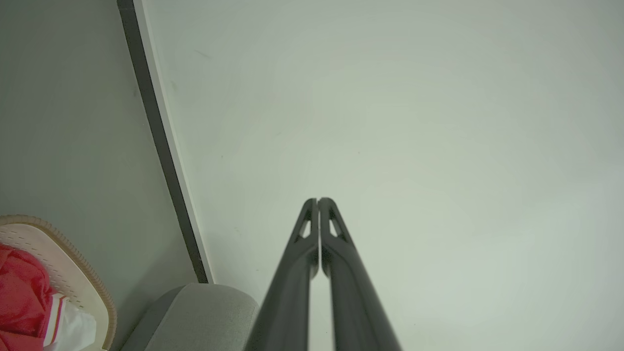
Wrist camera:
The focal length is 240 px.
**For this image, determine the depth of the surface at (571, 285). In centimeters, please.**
92.2 cm

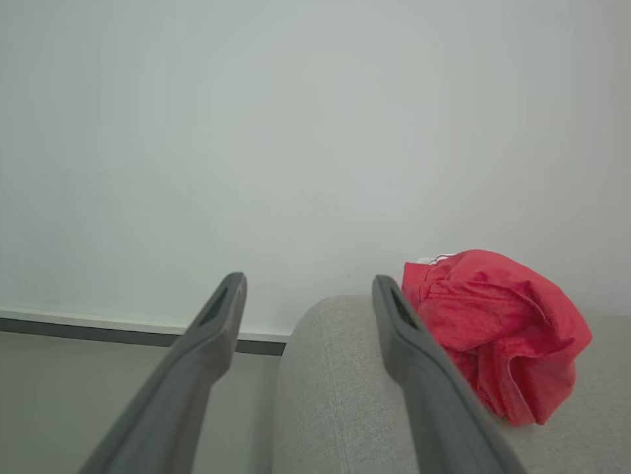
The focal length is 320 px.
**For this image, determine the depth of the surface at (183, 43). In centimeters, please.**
57.0 cm

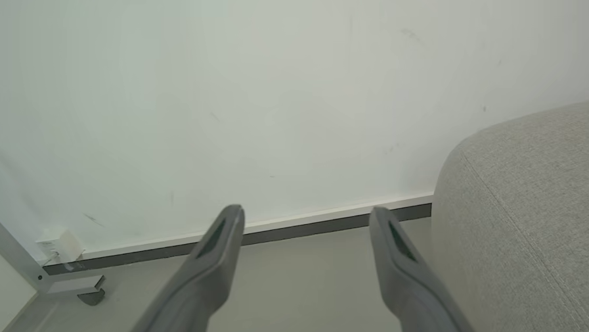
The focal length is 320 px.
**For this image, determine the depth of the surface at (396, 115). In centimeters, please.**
67.6 cm

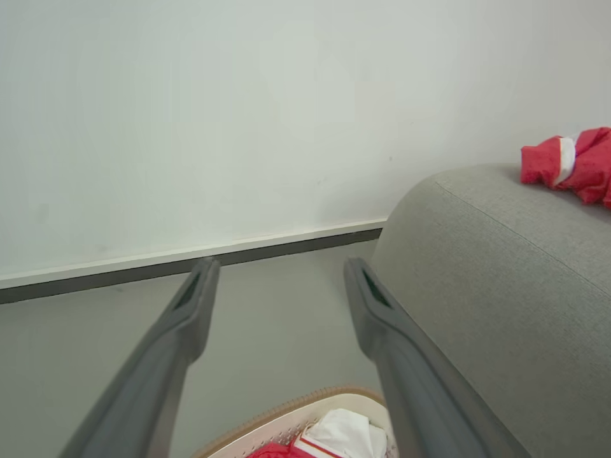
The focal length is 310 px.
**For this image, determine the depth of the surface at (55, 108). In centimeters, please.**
44.6 cm

